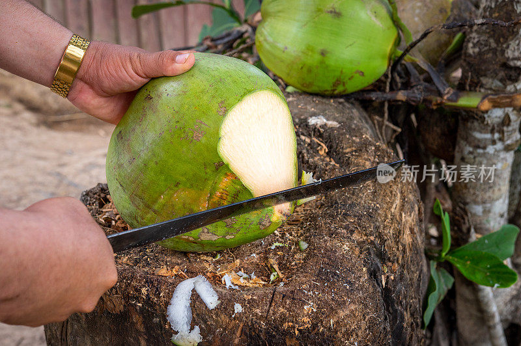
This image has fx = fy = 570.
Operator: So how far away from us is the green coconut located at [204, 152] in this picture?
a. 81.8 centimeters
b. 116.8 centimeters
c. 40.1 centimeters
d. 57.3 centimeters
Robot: d
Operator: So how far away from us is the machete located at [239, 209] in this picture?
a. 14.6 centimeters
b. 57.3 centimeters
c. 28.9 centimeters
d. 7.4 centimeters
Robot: b
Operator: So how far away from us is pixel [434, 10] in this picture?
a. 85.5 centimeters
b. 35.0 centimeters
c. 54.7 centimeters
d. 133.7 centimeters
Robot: a
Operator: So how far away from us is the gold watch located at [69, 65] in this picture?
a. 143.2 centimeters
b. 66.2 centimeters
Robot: b
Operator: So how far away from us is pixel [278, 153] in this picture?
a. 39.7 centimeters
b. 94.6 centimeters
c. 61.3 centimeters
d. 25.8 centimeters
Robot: c
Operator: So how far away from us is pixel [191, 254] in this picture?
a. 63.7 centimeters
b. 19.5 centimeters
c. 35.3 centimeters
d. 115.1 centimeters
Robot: a
